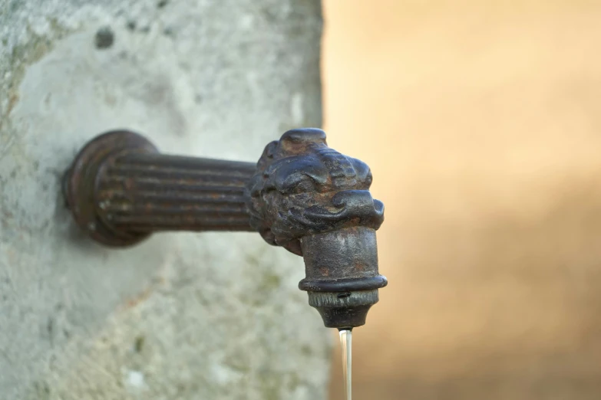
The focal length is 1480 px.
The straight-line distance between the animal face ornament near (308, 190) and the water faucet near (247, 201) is 0.064 m.
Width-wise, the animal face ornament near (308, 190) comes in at 0.065 m.
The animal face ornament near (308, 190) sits 0.759 m from the camera.
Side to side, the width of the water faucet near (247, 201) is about 0.058 m.
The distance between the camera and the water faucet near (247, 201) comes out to 0.814 m.
